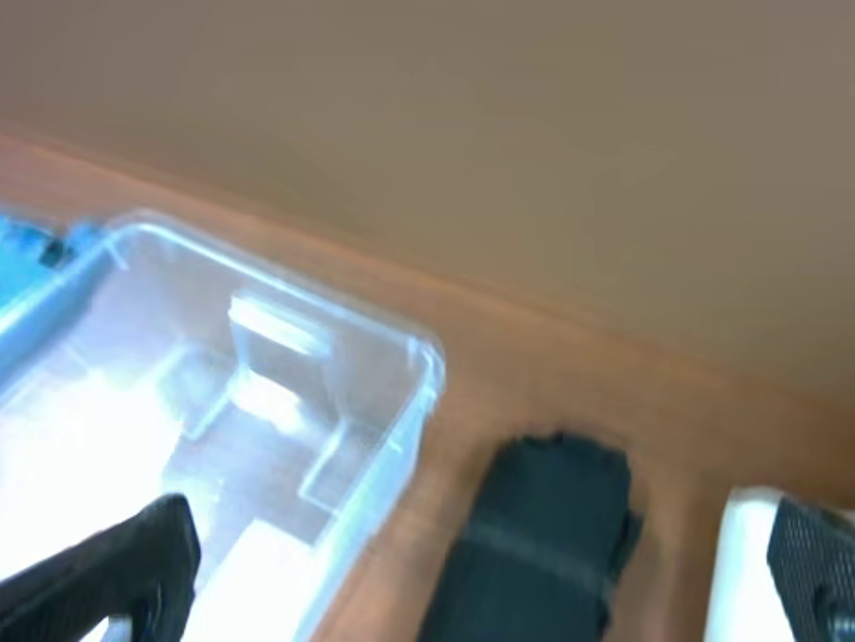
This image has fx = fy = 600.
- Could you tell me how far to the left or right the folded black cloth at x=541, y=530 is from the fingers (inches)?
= right: 1.1
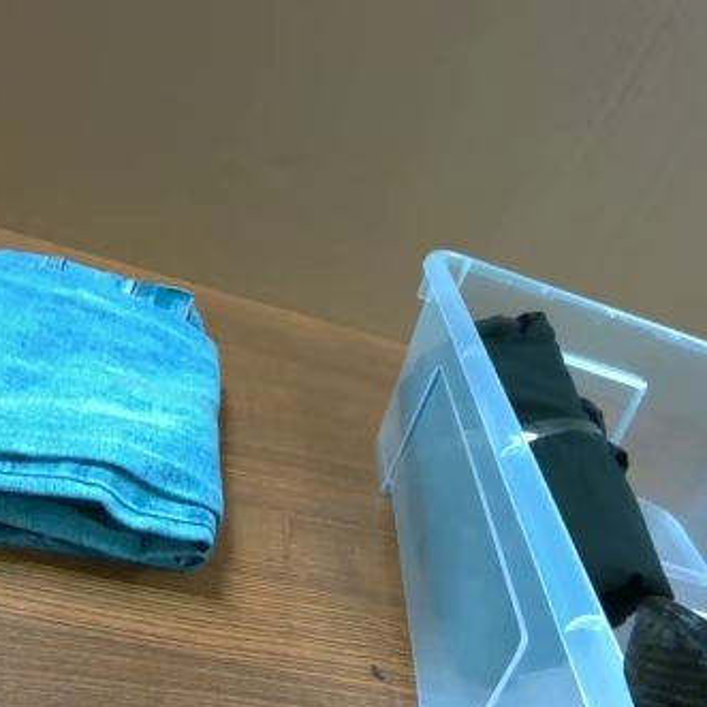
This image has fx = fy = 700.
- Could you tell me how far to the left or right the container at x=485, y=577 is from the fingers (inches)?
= right: 2.7
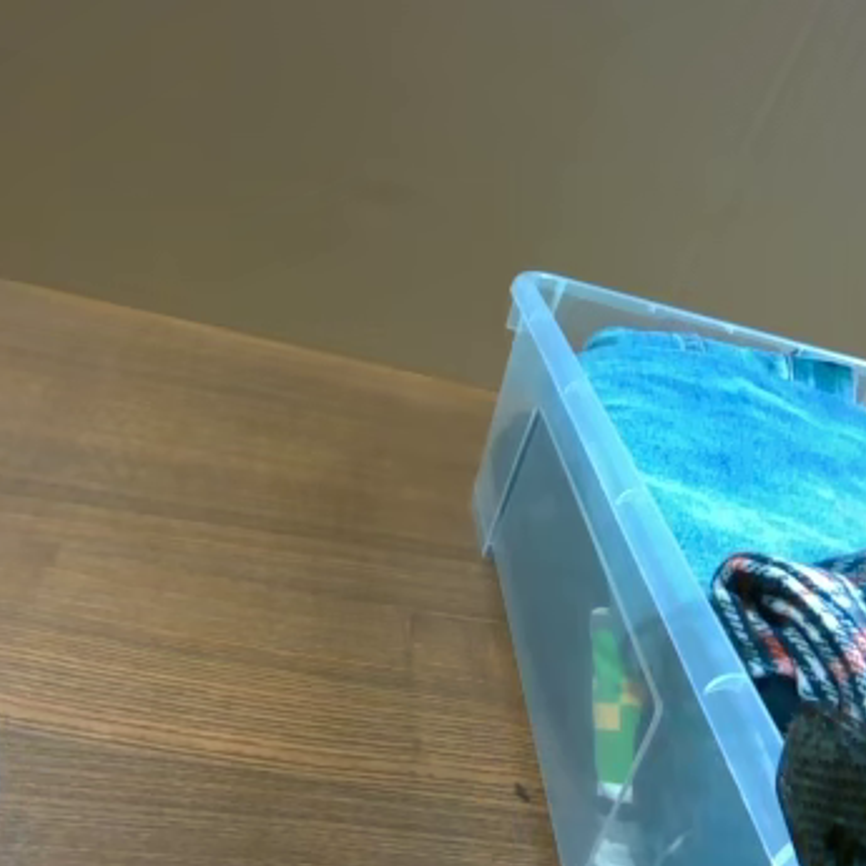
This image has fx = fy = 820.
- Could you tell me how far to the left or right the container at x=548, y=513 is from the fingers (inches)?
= right: 2.7
